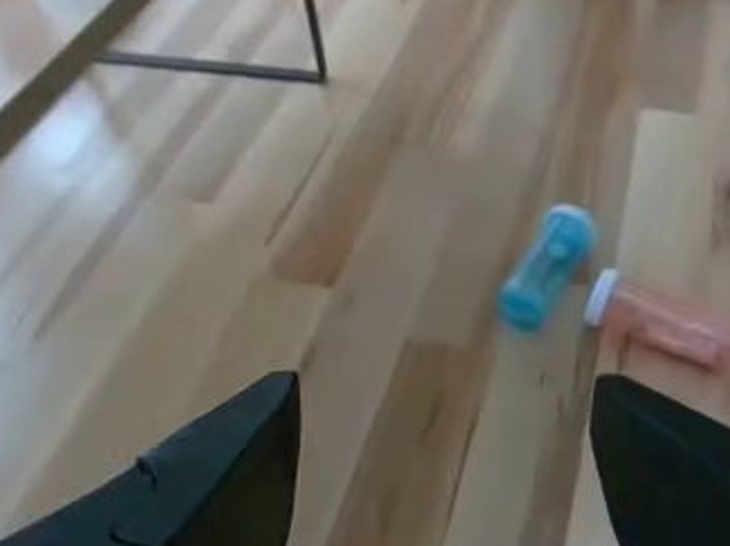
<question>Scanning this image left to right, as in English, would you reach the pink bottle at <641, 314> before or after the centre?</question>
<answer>after</answer>
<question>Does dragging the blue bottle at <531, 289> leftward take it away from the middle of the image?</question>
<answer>no</answer>
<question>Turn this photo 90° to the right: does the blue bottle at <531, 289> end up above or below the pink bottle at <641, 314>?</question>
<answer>above</answer>
